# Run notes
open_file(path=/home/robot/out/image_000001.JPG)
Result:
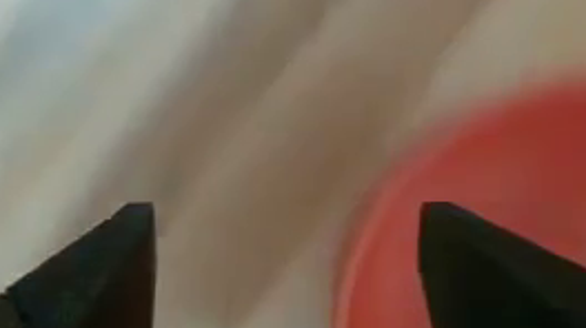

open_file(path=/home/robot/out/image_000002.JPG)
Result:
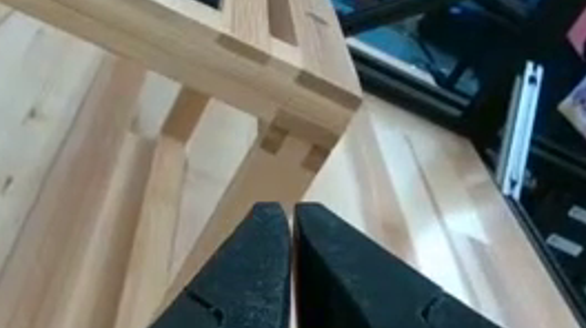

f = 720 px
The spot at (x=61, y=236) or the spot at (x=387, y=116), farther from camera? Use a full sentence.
From the camera's viewpoint, the farther of the spot at (x=61, y=236) and the spot at (x=387, y=116) is the spot at (x=387, y=116).
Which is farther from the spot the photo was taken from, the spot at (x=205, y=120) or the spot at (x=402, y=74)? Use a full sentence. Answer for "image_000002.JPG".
Of the spot at (x=205, y=120) and the spot at (x=402, y=74), the more remote from the camera is the spot at (x=402, y=74).
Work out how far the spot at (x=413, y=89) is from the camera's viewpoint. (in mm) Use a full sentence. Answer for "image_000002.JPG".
The z-distance from the camera to the spot at (x=413, y=89) is 859 millimetres.
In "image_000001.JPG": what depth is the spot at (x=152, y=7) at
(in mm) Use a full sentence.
Looking through the camera, the spot at (x=152, y=7) is about 232 millimetres away.
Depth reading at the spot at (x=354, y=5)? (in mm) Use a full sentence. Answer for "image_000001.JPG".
Measured from the camera, the spot at (x=354, y=5) is 245 millimetres away.
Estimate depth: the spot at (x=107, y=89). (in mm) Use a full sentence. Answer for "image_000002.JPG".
The spot at (x=107, y=89) appears at a camera distance of 499 millimetres.
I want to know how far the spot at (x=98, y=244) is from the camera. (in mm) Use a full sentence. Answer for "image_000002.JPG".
The range from the camera to the spot at (x=98, y=244) is 361 millimetres.
